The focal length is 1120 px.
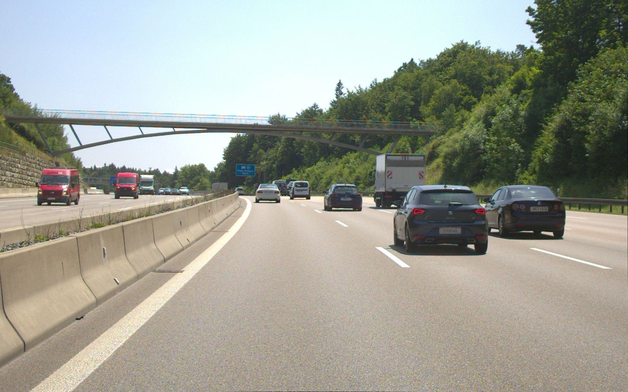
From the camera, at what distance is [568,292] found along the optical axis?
1541 centimetres

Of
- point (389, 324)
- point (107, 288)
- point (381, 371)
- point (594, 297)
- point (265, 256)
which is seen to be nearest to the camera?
point (381, 371)

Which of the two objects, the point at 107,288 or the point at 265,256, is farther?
the point at 265,256

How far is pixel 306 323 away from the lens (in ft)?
39.1

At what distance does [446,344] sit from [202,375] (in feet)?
8.67

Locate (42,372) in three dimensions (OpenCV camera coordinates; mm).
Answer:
(-2111, 1408, 8779)

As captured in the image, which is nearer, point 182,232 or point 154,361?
point 154,361

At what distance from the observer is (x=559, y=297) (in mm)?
14830

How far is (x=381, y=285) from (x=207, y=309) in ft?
12.6

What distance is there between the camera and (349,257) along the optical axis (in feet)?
72.4

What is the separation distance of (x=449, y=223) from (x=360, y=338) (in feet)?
37.1

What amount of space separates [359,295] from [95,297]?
376 cm

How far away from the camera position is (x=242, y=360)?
944 cm

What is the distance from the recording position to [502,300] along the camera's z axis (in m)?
14.4

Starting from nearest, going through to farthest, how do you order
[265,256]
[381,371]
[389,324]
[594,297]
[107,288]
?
[381,371] < [389,324] < [107,288] < [594,297] < [265,256]

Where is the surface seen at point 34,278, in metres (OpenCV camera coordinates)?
(-2.60, 0.80, 10.49)

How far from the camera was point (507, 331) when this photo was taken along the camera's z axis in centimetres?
1139

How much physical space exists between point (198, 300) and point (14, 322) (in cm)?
464

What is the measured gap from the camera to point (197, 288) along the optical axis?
51.6 feet

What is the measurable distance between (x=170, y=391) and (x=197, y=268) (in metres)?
11.0

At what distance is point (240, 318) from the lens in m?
12.3

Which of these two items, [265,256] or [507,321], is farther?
[265,256]

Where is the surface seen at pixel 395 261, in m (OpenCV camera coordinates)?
(1.57, 1.31, 21.09)
